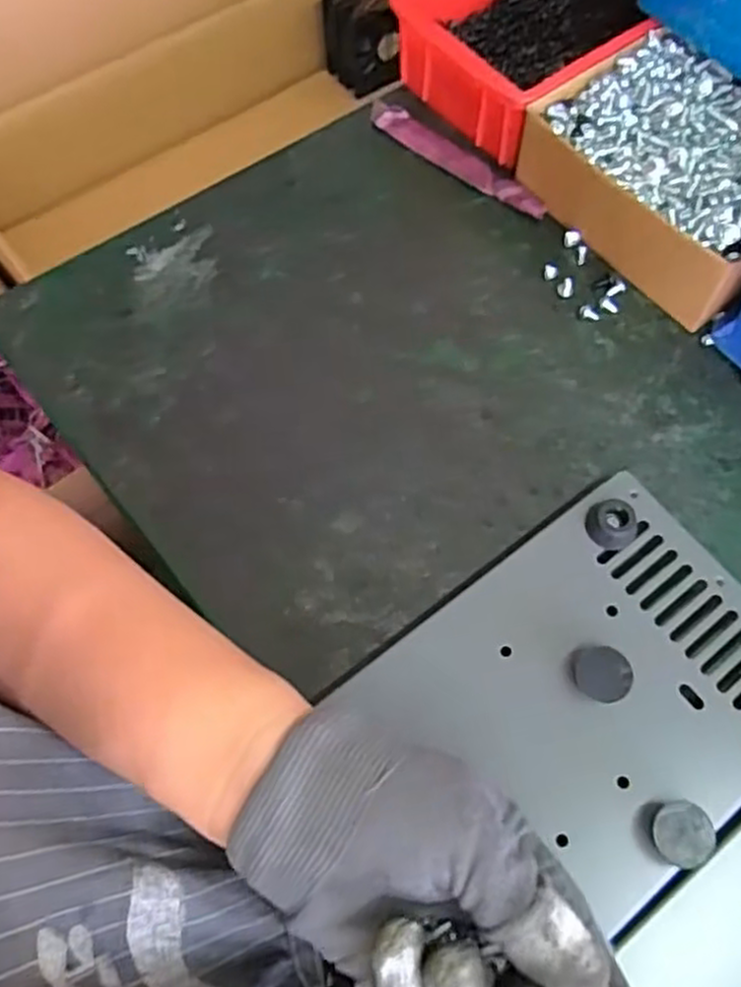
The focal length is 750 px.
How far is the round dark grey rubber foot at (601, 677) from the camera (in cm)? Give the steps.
Endpoints: (569, 673), (633, 673)
Physical span ≈ 2.9 cm
Apparent span = 633 - 569 = 64 px
Depth = focal length * physical span / apparent span = 750 * 2.9 / 64 = 34.0 cm
